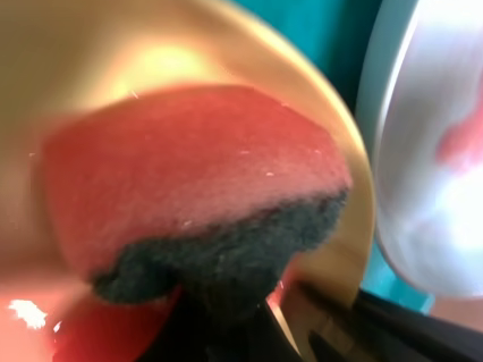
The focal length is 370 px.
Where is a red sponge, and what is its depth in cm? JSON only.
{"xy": [194, 175], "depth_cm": 7.7}
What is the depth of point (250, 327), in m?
0.065
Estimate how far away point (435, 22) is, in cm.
9.6
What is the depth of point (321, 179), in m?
0.086
